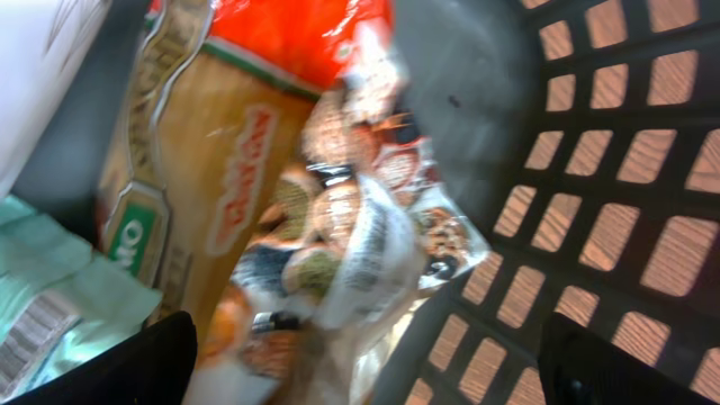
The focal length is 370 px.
**To line up the gripper with the teal packet at (75, 305), which way, right or left, should the teal packet at (75, 305) be moved in the camera's view?**
Right.

**If the orange-ended spaghetti pack at (241, 57) is tapped gently on its left side as the camera sees it, so it shifts a bit, are the teal packet at (75, 305) and the orange-ended spaghetti pack at (241, 57) closer together or further apart afterwards?**
Further apart.

**Which edge of the photo, right or left, is the orange-ended spaghetti pack at (241, 57) nearer to?**
Left.

